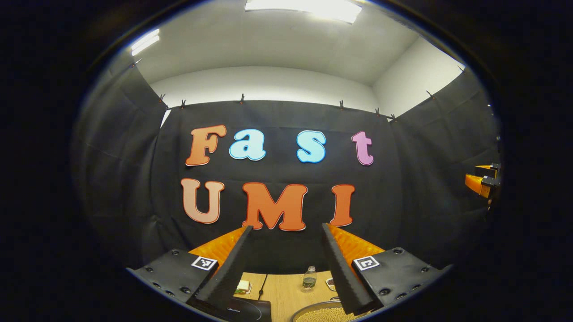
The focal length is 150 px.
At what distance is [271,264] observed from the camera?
57.2cm

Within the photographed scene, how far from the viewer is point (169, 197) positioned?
0.645m

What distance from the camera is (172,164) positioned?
69.0 centimetres

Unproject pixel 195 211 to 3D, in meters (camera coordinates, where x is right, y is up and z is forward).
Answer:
(-0.528, -0.326, 0.654)

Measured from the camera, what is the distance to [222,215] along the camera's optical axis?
64.9 cm

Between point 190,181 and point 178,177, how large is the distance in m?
0.116

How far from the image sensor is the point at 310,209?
0.619m

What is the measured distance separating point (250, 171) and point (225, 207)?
0.853 feet

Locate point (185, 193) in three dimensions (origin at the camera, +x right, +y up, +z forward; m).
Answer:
(-0.601, -0.210, 0.668)

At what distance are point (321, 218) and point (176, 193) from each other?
848 mm

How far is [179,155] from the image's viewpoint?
0.713 m

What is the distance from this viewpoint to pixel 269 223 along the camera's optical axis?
0.621 meters

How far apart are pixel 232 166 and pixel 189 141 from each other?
381 mm

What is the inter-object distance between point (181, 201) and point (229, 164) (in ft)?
1.395

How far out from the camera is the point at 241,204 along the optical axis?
652mm

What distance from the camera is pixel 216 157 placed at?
0.711 meters

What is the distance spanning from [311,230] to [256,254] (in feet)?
1.098

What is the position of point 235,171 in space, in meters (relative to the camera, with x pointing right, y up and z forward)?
(-0.259, -0.056, 0.691)
